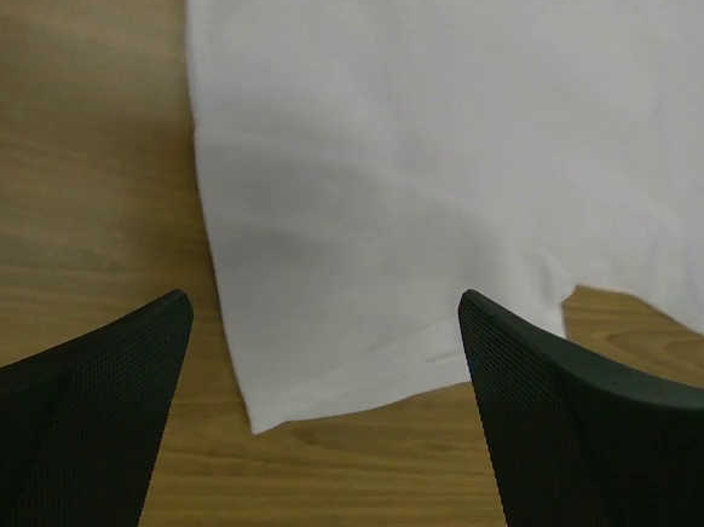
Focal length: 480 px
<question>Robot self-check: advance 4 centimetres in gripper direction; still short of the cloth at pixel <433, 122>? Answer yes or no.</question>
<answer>Yes</answer>
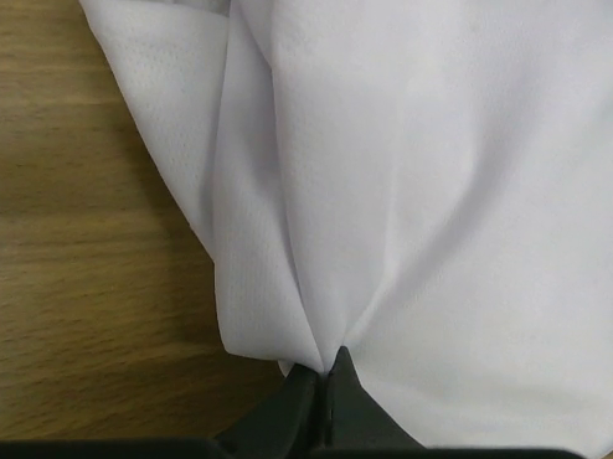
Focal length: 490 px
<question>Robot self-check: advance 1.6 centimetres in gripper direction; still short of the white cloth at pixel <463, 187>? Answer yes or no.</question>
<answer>Yes</answer>
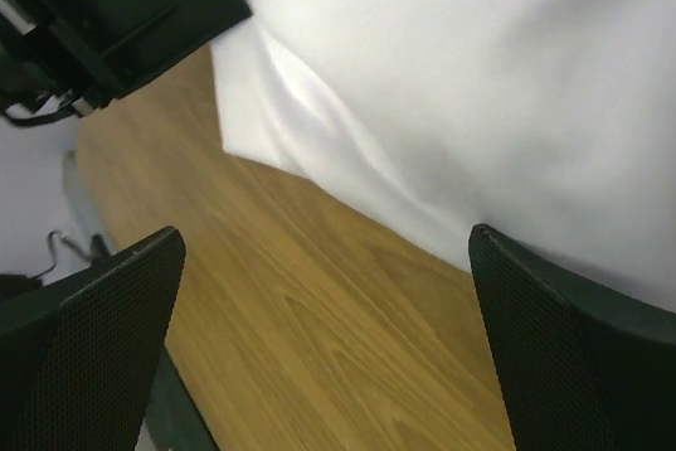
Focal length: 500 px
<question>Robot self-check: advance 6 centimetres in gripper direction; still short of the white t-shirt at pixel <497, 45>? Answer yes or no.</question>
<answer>No</answer>
